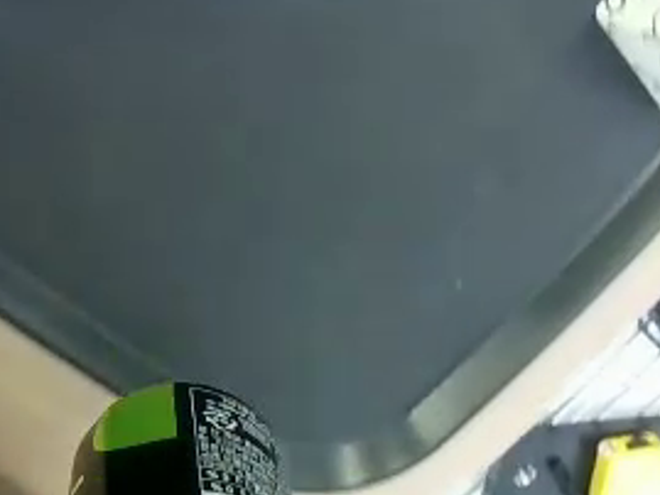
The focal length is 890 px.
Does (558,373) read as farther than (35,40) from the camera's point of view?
Yes

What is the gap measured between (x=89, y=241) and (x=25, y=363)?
54 mm

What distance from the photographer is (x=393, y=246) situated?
319 mm

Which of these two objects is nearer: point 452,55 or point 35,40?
point 35,40

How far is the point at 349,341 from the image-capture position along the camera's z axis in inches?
13.02

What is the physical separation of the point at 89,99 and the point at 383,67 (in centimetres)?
9.6

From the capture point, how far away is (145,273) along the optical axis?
299 mm

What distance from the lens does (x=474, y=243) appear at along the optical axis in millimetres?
327

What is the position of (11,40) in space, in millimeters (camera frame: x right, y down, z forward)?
(-95, -65, 254)

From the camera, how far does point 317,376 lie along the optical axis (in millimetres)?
334

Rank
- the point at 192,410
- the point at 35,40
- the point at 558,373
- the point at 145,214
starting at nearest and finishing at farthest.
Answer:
the point at 192,410
the point at 35,40
the point at 145,214
the point at 558,373

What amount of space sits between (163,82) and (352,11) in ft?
0.211

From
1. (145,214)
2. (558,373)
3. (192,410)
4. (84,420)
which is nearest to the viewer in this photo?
(192,410)

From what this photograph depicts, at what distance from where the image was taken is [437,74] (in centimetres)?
29.5

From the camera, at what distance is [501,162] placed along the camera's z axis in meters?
0.315

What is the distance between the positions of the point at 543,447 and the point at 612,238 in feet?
0.904

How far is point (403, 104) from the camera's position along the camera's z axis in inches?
11.64

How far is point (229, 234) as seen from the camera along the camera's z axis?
0.986 ft

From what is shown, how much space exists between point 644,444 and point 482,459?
25.7 cm

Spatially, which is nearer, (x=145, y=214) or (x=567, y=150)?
(x=145, y=214)

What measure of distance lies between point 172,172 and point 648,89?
0.176m

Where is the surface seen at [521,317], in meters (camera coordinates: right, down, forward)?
(0.076, 0.027, 0.345)

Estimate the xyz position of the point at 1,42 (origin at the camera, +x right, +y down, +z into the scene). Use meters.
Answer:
(-0.098, -0.064, 0.254)
